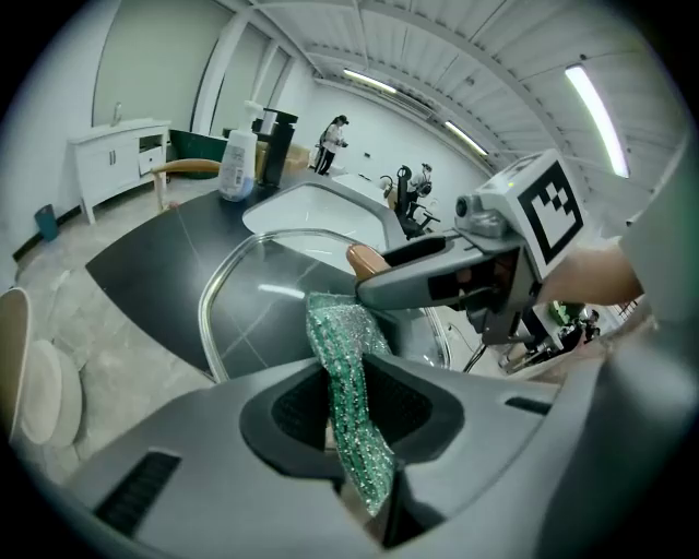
measured depth of the spot at pixel (x=466, y=165) = 3.5 m
Euclidean distance the spot at pixel (x=359, y=168) to the spot at pixel (x=293, y=233) = 5.0 m
which farther the spot at pixel (x=293, y=233) or the spot at pixel (x=277, y=218) = the spot at pixel (x=277, y=218)
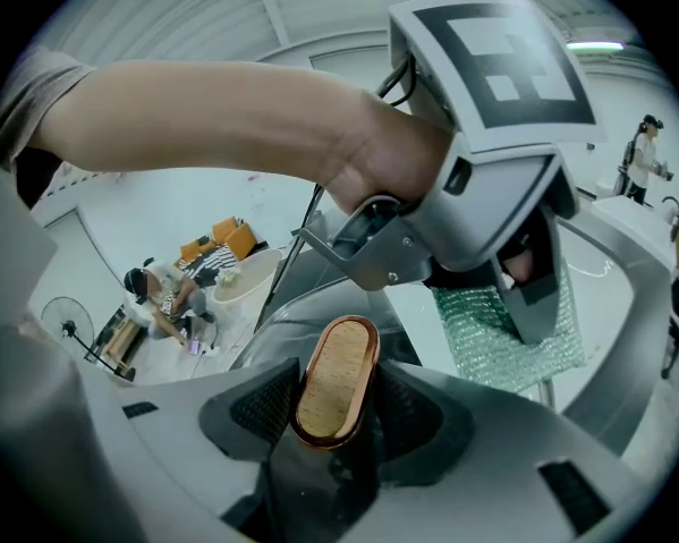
measured depth of the spot at pixel (x=251, y=311) = 1.0 m
Euclidean distance the spot at pixel (x=251, y=311) to the spot at pixel (x=259, y=256) = 0.5 m
which farther the spot at pixel (x=259, y=256) or the spot at pixel (x=230, y=226) = the spot at pixel (x=230, y=226)
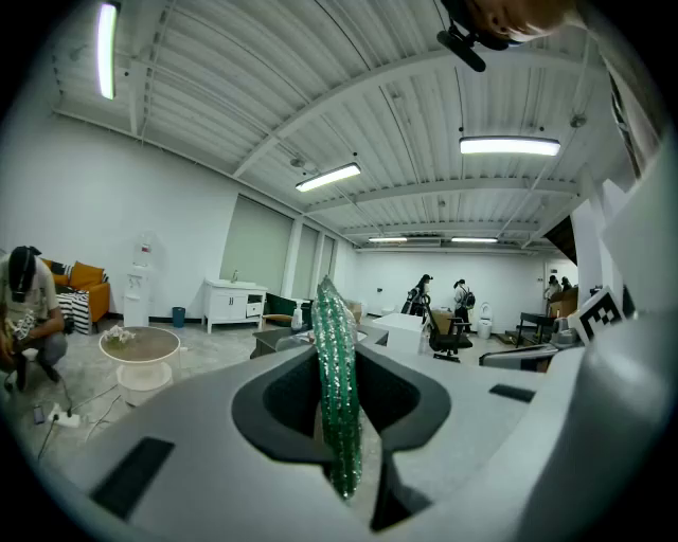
measured depth of the spot at pixel (x=251, y=250) = 3.1 m
Euclidean distance the spot at pixel (x=456, y=255) to the spot at pixel (x=296, y=180) = 4.9 m
which farther the spot at pixel (x=317, y=191) or the spot at pixel (x=456, y=255) = the spot at pixel (x=456, y=255)
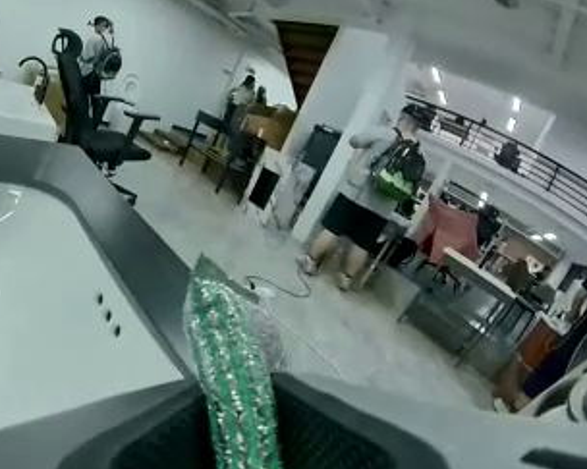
measured depth of the spot at pixel (x=226, y=257) = 2.2 m
Euclidean distance the spot at pixel (x=396, y=342) to the spot at pixel (x=145, y=209) = 2.3 m
which farther the spot at pixel (x=2, y=87) or the spot at pixel (x=250, y=95) = the spot at pixel (x=250, y=95)
